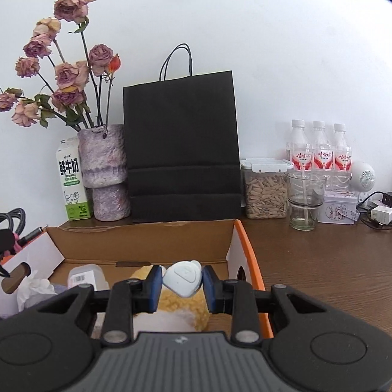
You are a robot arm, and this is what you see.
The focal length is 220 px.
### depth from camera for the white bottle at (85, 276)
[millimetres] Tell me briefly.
Maybe 197 millimeters.

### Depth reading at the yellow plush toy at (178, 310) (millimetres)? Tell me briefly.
Around 171 millimeters.

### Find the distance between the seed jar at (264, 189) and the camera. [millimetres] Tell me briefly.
I'd estimate 471 millimeters.

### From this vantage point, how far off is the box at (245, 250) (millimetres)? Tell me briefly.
Roughly 235 millimeters from the viewpoint.

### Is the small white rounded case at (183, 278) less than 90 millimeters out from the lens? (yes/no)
no

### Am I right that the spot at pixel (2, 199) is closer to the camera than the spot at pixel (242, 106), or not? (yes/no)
no

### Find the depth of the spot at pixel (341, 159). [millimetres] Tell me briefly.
About 479 millimeters from the camera.

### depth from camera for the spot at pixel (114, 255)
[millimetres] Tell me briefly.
Around 337 millimeters.

